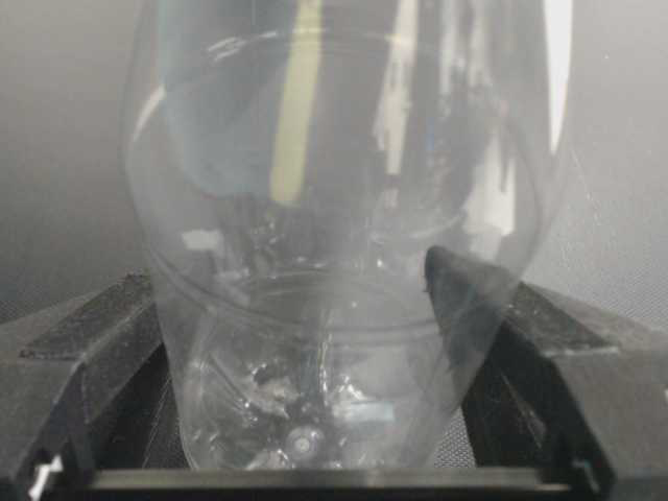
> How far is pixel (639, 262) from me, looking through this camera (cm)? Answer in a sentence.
The estimated depth of pixel (639, 262) from the camera is 19.2 cm.
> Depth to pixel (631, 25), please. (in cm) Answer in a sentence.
Pixel (631, 25) has a depth from the camera of 23.3 cm.
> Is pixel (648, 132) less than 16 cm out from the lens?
nope
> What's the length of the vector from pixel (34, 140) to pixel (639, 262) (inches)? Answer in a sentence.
Measured point to point, pixel (34, 140) and pixel (639, 262) are 7.1 in apart.
